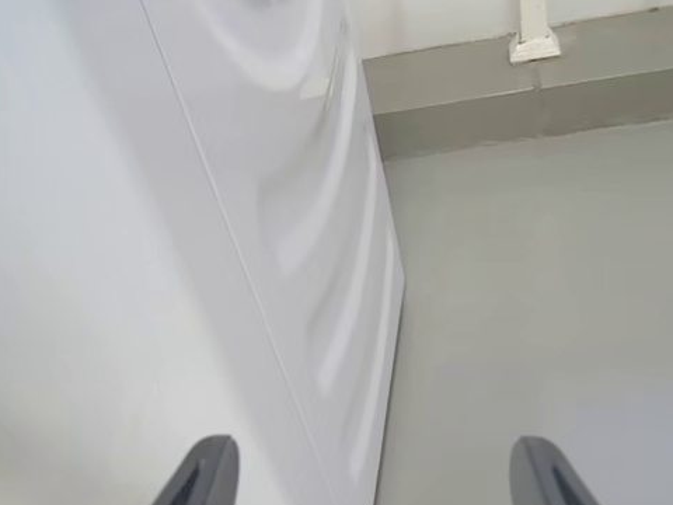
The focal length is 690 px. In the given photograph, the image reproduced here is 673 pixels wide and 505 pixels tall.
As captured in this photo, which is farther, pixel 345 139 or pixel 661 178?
pixel 661 178

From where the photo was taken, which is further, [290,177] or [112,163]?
[290,177]

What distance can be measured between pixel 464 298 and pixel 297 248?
35.7cm

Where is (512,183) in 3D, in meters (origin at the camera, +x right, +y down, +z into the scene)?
(0.223, -0.085, 0.886)

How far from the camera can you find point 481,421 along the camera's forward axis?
56.6 centimetres

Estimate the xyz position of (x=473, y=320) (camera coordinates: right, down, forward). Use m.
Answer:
(0.136, 0.068, 0.677)

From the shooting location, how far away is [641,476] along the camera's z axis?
19.09 inches

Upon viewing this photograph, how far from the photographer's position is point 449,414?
1.913ft

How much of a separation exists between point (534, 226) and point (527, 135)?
202 millimetres

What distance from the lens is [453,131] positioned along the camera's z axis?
3.148ft

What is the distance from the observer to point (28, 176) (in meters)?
0.25

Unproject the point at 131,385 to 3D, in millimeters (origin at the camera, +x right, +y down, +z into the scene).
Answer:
(-90, 59, 306)

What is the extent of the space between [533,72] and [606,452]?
1.946ft

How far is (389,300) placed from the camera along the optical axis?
0.64 m

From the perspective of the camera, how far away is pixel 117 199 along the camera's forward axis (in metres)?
0.25

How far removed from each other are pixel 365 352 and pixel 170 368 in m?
0.25

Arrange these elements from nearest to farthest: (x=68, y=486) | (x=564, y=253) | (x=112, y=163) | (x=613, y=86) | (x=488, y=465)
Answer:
(x=112, y=163), (x=68, y=486), (x=488, y=465), (x=564, y=253), (x=613, y=86)

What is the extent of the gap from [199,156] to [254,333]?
0.09m

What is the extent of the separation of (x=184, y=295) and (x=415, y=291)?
0.49 m

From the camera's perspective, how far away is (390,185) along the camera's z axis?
94.9 cm

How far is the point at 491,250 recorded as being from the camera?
773mm

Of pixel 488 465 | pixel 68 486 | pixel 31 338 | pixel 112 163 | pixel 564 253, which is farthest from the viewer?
pixel 564 253

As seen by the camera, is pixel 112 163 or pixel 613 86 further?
pixel 613 86
